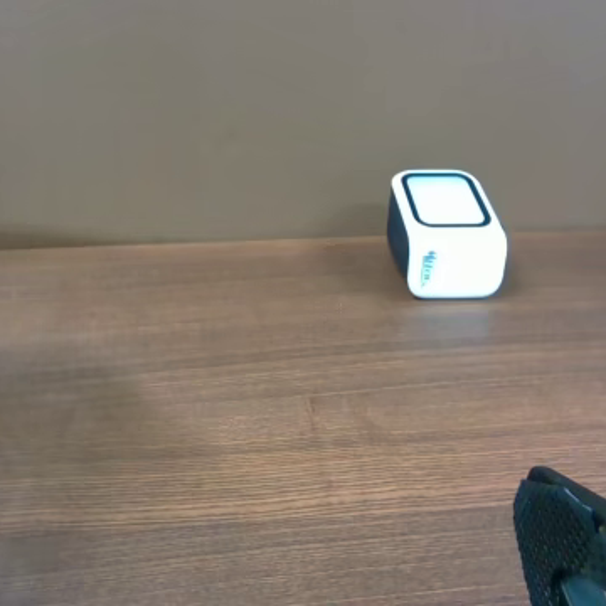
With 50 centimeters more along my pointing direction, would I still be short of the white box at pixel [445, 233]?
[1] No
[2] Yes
1
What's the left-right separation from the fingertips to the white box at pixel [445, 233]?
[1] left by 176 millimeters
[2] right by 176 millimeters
2
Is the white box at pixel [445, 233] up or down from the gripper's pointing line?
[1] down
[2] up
1
